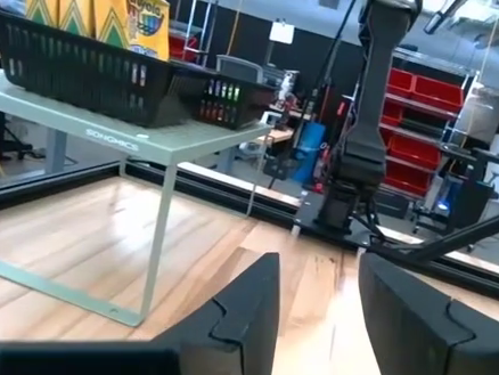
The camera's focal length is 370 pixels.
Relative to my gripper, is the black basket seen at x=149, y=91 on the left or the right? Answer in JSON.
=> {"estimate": "left"}
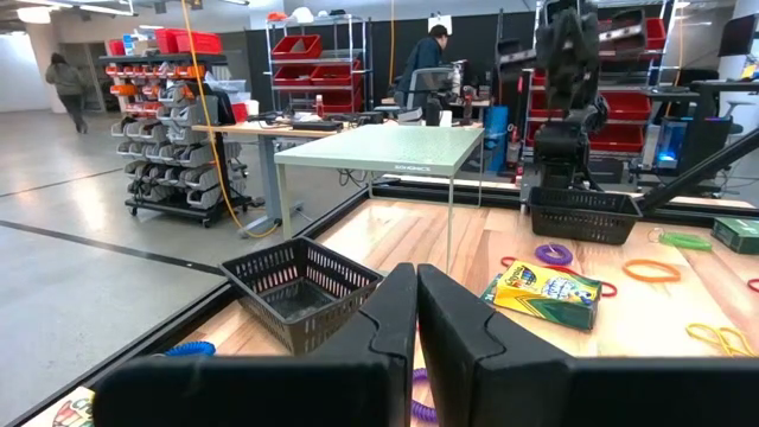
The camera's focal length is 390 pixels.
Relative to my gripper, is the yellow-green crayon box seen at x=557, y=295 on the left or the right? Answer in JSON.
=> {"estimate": "right"}
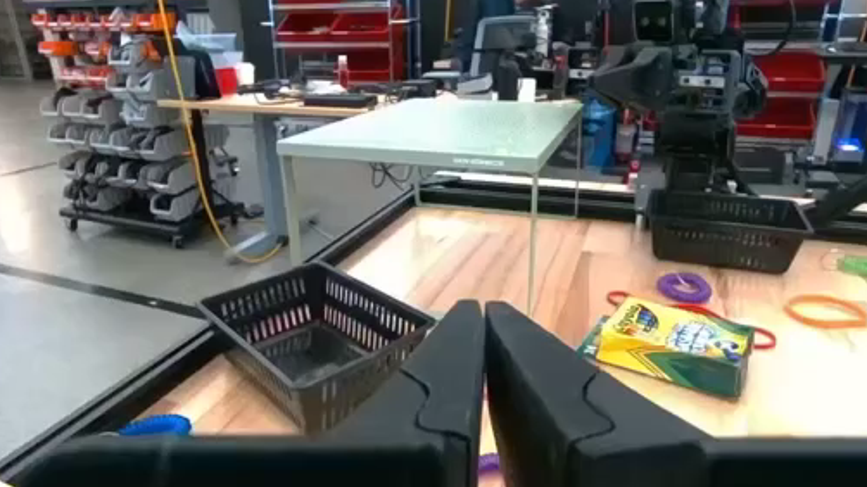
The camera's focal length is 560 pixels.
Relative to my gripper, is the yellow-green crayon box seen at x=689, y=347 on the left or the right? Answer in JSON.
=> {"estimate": "right"}
